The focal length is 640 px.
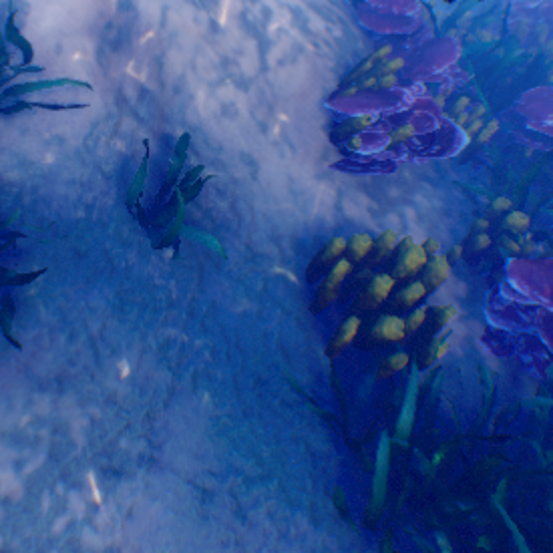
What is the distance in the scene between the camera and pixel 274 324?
586 cm

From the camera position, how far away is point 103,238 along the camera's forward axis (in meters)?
5.77

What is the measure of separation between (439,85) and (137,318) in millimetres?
4588

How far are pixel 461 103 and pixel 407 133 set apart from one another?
1.48 m

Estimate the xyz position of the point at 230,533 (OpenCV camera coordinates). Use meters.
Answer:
(-0.38, 1.78, 4.99)

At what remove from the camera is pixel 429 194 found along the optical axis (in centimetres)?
736

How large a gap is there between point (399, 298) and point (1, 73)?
3933 mm

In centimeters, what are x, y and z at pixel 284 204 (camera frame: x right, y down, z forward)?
(5, -72, 627)

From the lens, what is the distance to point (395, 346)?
18.5ft

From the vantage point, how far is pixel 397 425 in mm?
4993

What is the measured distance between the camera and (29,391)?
501cm

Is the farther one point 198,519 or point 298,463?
point 298,463

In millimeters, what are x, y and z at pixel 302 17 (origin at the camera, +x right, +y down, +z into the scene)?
(291, -2861, 6897)

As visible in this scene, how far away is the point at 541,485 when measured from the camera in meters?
5.83

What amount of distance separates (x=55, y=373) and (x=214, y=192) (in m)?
2.19

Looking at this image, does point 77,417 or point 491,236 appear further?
point 491,236

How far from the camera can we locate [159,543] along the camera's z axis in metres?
4.83

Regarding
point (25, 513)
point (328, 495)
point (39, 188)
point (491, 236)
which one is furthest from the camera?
point (491, 236)

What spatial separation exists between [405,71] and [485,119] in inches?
41.6

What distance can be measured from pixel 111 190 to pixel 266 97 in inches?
72.9

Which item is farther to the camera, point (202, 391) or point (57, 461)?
point (202, 391)

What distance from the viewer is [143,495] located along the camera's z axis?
4.95m

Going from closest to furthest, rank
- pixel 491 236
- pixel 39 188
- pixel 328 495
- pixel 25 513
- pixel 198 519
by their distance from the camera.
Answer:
pixel 25 513 → pixel 198 519 → pixel 328 495 → pixel 39 188 → pixel 491 236
